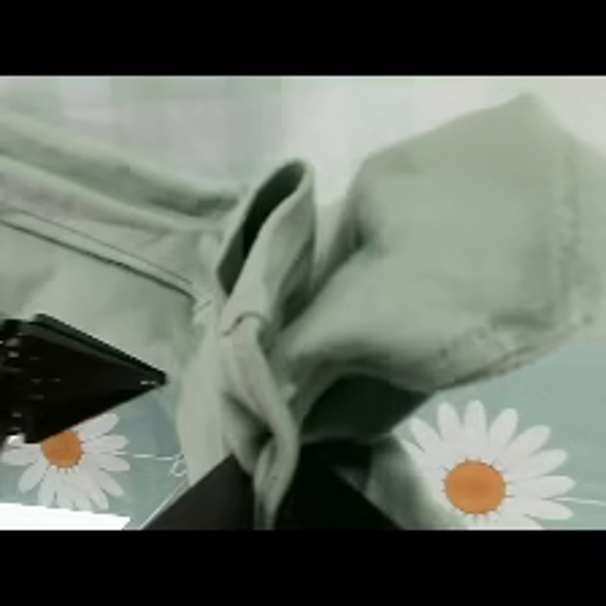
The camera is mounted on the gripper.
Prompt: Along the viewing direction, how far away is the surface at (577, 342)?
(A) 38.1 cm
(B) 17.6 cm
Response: (A)

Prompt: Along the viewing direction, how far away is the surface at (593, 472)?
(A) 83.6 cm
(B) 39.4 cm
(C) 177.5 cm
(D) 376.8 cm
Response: (B)

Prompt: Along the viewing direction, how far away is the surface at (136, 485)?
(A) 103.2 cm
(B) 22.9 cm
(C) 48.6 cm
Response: (C)

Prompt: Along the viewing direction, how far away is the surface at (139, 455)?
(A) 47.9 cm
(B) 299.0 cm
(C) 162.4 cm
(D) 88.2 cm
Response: (A)

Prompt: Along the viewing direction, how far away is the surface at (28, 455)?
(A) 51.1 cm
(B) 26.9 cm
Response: (A)

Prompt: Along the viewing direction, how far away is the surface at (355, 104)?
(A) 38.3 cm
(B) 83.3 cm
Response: (A)

